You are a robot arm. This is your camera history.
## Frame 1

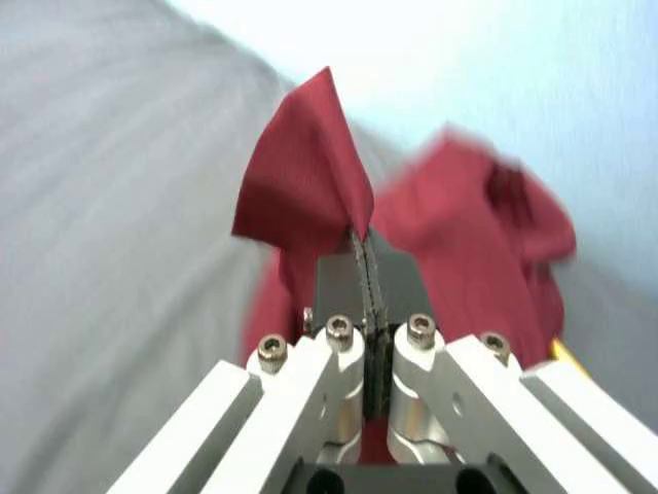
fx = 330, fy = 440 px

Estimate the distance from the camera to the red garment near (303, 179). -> It's 143 millimetres away.
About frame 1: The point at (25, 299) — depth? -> Estimated at 383 millimetres.
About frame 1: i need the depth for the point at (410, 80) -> Looks like 535 millimetres.
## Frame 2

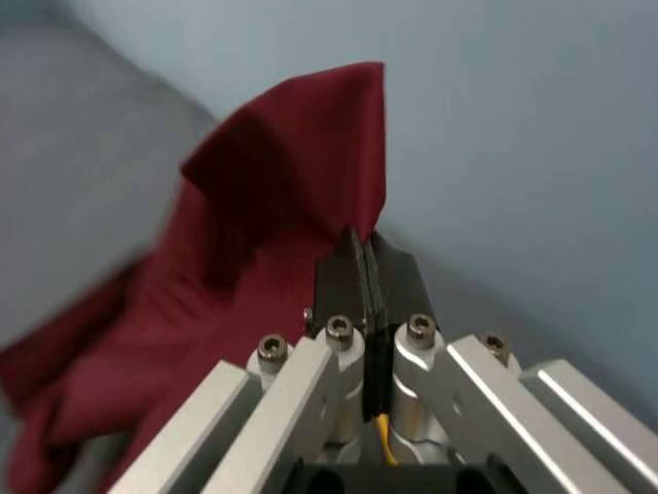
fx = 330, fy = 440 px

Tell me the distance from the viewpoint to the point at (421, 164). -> Depth: 547 millimetres.
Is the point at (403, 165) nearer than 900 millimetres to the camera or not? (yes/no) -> yes
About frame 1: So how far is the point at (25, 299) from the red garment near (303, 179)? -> About 418 millimetres, straight-line.
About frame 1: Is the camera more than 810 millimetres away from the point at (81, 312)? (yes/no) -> no
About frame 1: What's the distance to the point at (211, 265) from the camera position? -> Maybe 397 millimetres.
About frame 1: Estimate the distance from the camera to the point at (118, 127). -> Looks like 561 millimetres.
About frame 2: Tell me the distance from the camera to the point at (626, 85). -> About 365 millimetres.
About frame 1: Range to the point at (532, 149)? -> The camera is 451 millimetres from the point at (532, 149).
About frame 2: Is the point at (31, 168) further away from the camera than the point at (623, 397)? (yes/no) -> yes
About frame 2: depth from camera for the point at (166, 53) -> Close to 888 millimetres.
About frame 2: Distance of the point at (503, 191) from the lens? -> Looks like 481 millimetres.
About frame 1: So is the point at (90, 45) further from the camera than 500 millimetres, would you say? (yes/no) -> yes
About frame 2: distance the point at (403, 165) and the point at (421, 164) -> 31 millimetres
